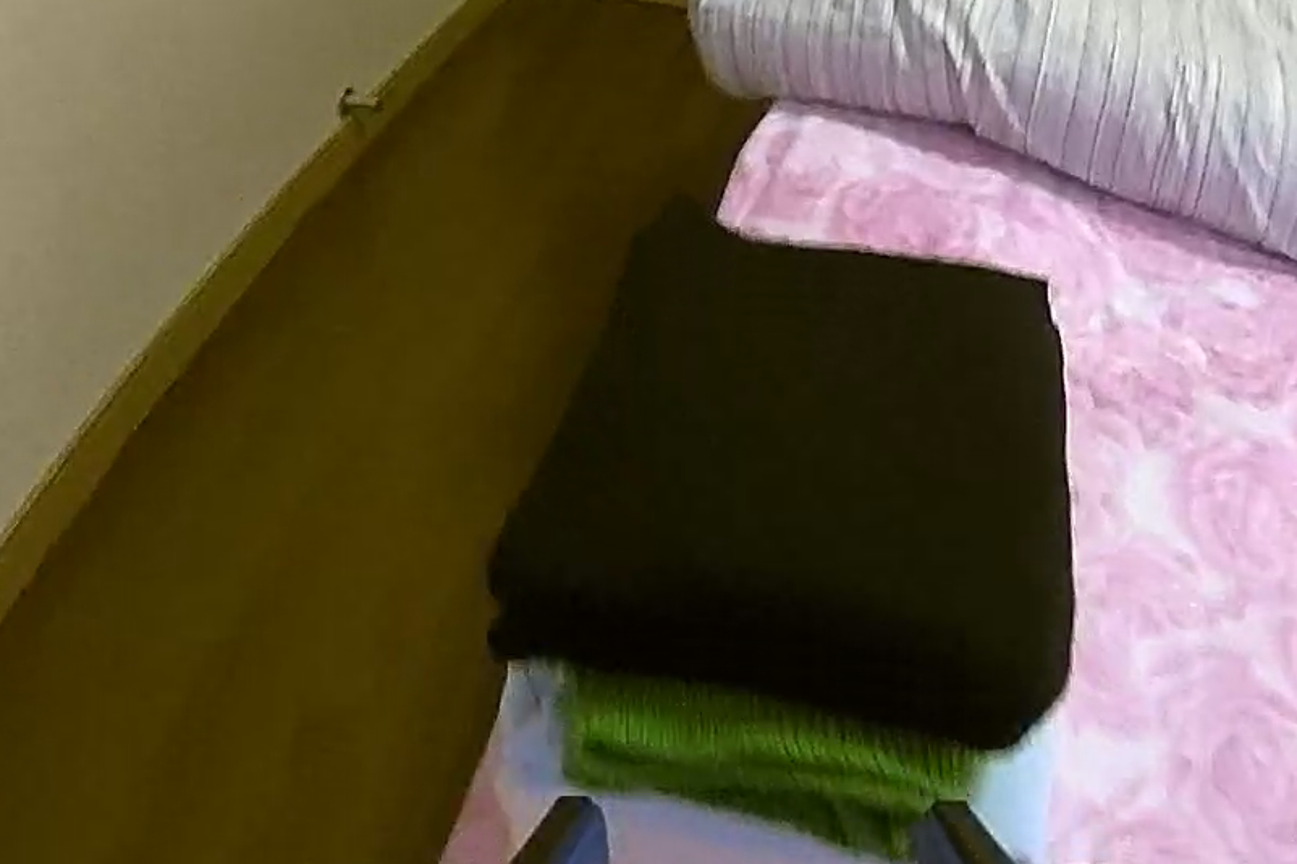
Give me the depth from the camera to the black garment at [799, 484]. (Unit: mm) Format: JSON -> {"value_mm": 455}
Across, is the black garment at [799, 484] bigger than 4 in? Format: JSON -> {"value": true}
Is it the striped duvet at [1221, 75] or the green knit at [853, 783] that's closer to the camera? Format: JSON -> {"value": "green knit"}
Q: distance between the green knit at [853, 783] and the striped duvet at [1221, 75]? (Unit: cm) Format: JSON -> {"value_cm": 72.9}
